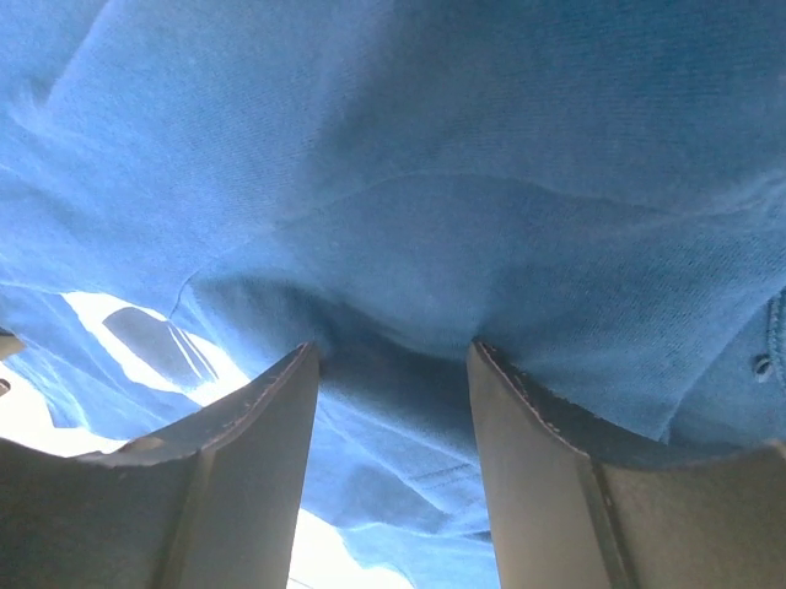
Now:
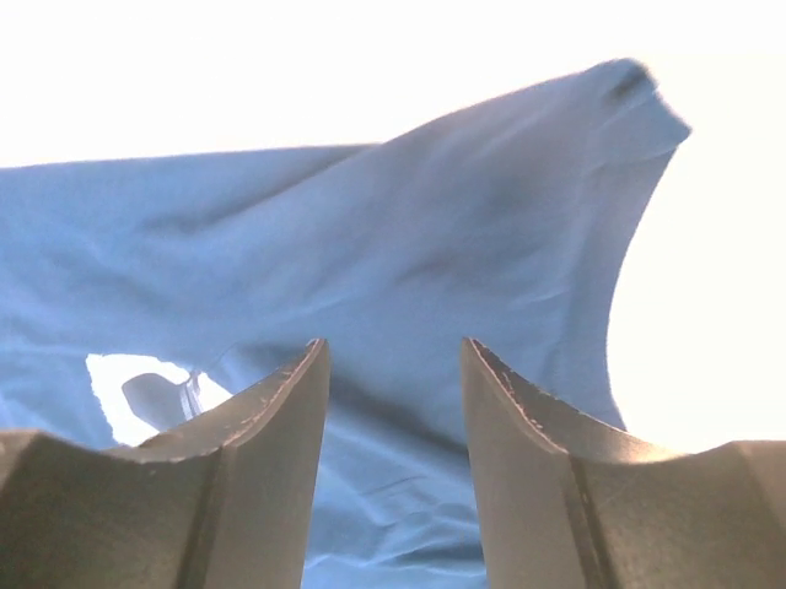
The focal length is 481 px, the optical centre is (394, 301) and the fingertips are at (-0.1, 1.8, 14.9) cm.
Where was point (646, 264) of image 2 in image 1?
out of view
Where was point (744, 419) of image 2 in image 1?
out of view
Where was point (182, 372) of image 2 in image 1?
[153, 311]
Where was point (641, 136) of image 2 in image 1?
out of view
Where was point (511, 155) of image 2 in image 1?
out of view
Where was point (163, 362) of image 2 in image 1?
[126, 301]
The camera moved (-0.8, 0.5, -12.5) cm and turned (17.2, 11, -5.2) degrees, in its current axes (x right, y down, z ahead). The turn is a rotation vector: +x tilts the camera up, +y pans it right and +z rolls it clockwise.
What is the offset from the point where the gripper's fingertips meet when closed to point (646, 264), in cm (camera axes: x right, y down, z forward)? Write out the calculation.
Match in image 1: out of view, so can't triangulate
Depth by eye ~ 19.1 cm
Right of the camera = (x - centre x) * depth / focal length = (646 - 394) * 19.1 / 481 = 10.0 cm
Down from the camera = (y - centre y) * depth / focal length = (264 - 301) * 19.1 / 481 = -1.5 cm
Offset = (right, down, depth) - fingertips = (10.0, -1.5, 19.1) - (-0.1, 1.8, 14.9) = (10.1, -3.3, 4.2) cm
Between the fingers? no
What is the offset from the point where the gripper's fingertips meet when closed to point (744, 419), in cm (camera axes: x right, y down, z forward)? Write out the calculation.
Match in image 1: out of view, so can't triangulate
Depth by eye ~ 20.4 cm
Right of the camera ~ 15.1 cm
Down from the camera ~ 5.1 cm
Offset = (right, down, depth) - fingertips = (15.1, 5.1, 20.4) - (-0.1, 1.8, 14.9) = (15.2, 3.3, 5.5) cm
Between the fingers? no
